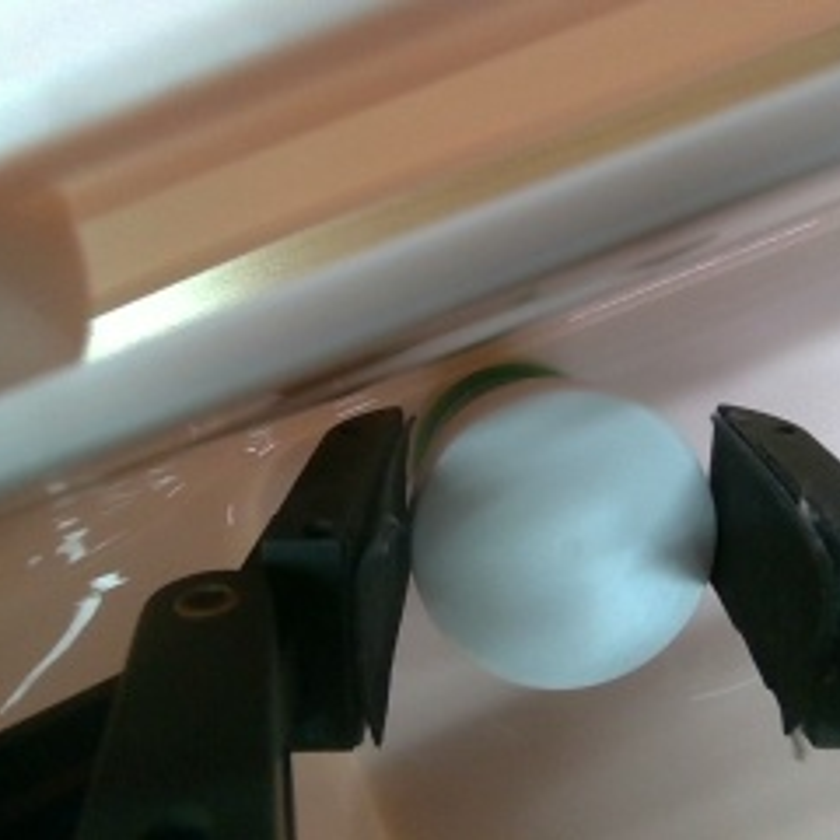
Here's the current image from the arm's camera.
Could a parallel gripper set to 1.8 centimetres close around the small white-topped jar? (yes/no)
No.
